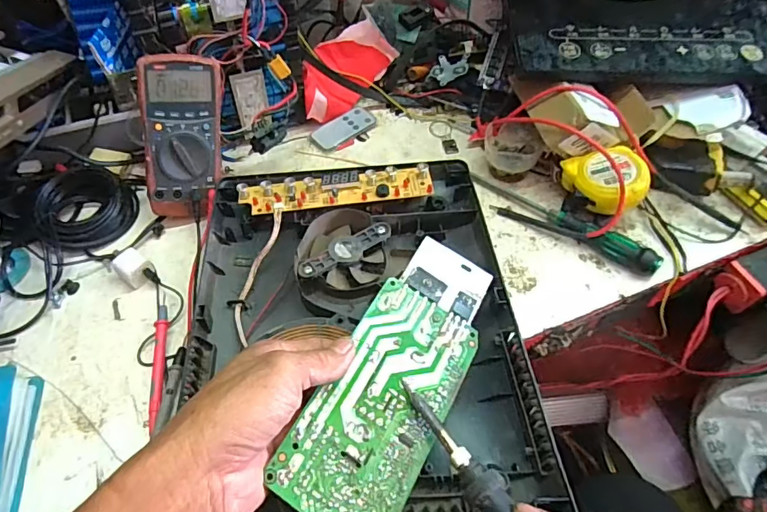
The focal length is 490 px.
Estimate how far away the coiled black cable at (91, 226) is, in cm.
56.1
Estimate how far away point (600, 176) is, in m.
0.472
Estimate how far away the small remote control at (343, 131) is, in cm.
64.8
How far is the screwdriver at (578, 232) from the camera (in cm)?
49.9
